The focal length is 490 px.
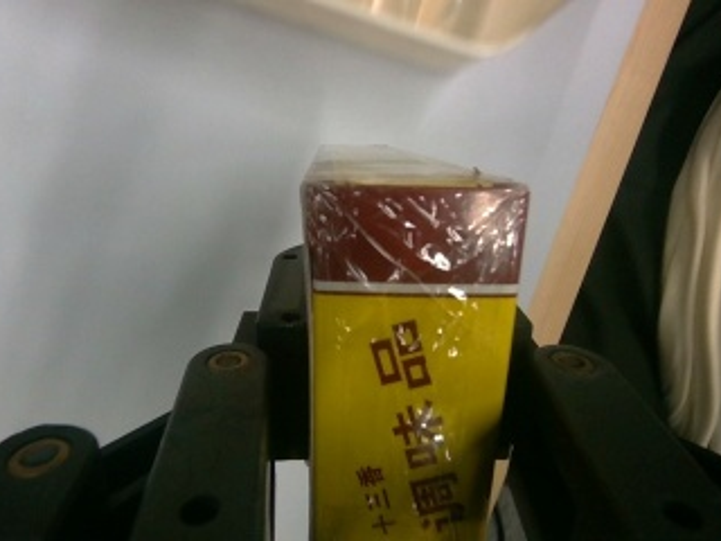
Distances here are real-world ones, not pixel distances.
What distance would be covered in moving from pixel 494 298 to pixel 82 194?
222 millimetres

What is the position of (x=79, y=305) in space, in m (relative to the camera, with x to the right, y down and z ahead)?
(-0.138, 0.017, 0.231)

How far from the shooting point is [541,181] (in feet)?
0.851

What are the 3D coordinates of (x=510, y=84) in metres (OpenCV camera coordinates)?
(0.075, -0.094, 0.251)

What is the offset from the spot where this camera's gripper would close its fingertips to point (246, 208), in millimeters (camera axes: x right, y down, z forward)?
(-58, -38, 124)

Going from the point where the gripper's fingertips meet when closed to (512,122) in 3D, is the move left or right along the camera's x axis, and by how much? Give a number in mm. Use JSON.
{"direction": "right", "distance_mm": 75}

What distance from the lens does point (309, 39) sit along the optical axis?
233mm

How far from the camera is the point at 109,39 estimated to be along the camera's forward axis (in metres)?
0.220

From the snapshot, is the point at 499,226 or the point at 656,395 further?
the point at 656,395

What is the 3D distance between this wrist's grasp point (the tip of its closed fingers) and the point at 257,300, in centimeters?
14.1

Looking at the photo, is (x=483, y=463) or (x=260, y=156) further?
(x=260, y=156)

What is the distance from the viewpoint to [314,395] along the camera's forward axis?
70 mm

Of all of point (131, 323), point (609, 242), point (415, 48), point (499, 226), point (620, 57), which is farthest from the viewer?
point (609, 242)

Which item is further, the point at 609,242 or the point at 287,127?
the point at 609,242

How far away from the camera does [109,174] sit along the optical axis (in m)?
0.227

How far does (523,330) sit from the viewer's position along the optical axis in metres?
0.084

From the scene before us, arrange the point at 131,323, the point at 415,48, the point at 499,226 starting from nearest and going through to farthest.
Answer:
the point at 499,226 < the point at 415,48 < the point at 131,323

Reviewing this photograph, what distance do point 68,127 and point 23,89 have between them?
0.026 m

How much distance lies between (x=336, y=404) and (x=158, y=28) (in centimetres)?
22.2

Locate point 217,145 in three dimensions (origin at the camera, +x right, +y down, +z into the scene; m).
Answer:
(-0.070, -0.061, 0.233)

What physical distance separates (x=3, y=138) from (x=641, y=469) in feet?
0.885

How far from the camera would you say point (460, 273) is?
0.222 ft

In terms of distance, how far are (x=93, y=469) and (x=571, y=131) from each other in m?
0.264

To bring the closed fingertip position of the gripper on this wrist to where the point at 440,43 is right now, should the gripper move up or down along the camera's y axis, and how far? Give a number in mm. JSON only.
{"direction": "up", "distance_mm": 96}

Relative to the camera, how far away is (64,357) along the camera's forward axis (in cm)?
23.3

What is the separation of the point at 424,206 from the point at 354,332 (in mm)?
19

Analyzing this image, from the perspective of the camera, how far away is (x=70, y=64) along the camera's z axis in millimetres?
218
